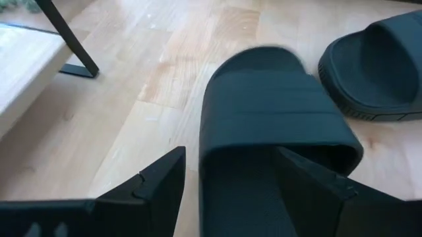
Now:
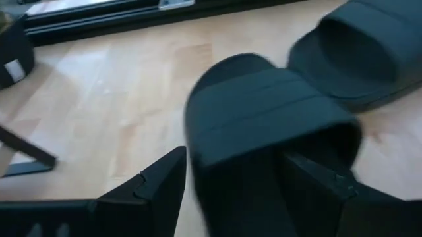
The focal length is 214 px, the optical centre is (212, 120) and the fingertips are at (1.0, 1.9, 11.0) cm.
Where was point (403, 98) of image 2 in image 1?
[412, 121]
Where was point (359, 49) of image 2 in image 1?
[392, 64]
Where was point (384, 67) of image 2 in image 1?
[406, 88]
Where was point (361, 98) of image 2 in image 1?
[374, 108]
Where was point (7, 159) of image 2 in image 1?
[65, 58]
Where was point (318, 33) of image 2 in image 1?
[363, 37]
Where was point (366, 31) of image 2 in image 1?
[407, 50]
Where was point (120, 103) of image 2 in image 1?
[162, 41]
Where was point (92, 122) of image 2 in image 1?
[134, 50]
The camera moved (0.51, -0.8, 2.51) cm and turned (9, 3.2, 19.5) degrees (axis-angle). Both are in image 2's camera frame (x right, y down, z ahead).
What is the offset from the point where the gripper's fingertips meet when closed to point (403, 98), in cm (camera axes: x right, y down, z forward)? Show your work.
Same point in image 1: (412, 121)
Lens distortion: small
With the camera's turn undone = (412, 121) rotated by (-9, -3.2, -19.5) degrees = (384, 92)
Parallax in x = 384 − 403 = -19 px
Pixels from centre = 384 − 212 = 172 px
Depth = (focal length × move right − pixels from centre × move ahead) ÷ parallax = (214 × 0.51 − 172 × 2.51) ÷ (-19) = (109.14 − 431.72) ÷ (-19) = -322.58 ÷ (-19) = 17.0 cm
Right of the camera ≈ 15.4 cm
Down from the camera ≈ -1.8 cm
From the fingertips = (right, down, depth) − fingertips = (15.4, -1.8, 17.0) − (1.0, 1.9, 11.0) = (14.4, -3.7, 6.0) cm
Would the fingertips close on that exact spot? no
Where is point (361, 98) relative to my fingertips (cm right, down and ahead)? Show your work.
Same point in image 1: (374, 108)
Lens distortion: small
With the camera's turn undone = (374, 108) rotated by (-9, -3.2, -19.5) degrees = (347, 92)
Parallax in x = 347 − 361 = -14 px
Pixels from centre = 347 − 212 = 135 px
Depth = (focal length × move right − pixels from centre × move ahead) ÷ parallax = (214 × 0.51 − 135 × 2.51) ÷ (-14) = (109.14 − 338.85) ÷ (-14) = -229.71 ÷ (-14) = 16.4 cm
Right of the camera = (x − centre x) × depth ÷ focal length = (361 − 212) × 16.4 ÷ 214 = 11.4 cm
Down from the camera = (y − centre y) × depth ÷ focal length = (98 − 120) × 16.4 ÷ 214 = -1.7 cm
From the fingertips = (right, down, depth) − fingertips = (11.4, -1.7, 16.4) − (1.0, 1.9, 11.0) = (10.4, -3.6, 5.4) cm
Would the fingertips close on that exact spot? no
